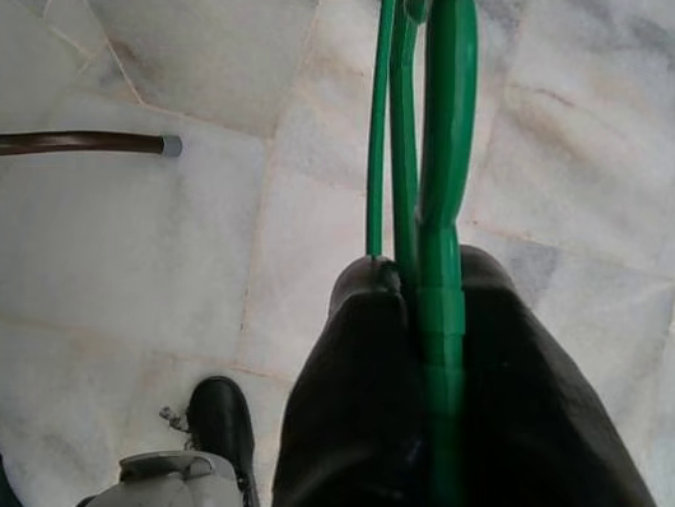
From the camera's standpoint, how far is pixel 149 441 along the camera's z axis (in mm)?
611

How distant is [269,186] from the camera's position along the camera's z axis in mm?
644

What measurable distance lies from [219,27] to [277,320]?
37.6cm

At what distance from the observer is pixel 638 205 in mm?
731

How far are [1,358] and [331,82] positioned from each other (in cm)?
51.8

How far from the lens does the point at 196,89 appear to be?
63.8 centimetres

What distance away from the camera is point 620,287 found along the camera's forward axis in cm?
72.2

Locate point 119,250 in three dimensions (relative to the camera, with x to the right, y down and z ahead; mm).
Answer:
(-263, -4, 616)

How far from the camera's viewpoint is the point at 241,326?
632 mm

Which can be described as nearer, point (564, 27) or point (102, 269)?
point (102, 269)

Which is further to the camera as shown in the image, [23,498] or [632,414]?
[632,414]

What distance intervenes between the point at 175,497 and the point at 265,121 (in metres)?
0.46

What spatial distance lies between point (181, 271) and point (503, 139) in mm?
459

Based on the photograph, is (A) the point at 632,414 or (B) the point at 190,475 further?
(A) the point at 632,414

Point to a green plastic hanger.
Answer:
(433, 136)

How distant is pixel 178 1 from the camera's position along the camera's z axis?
2.095ft

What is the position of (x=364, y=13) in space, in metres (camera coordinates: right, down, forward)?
(0.036, -0.315, 0.671)

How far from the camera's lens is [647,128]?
0.74 metres
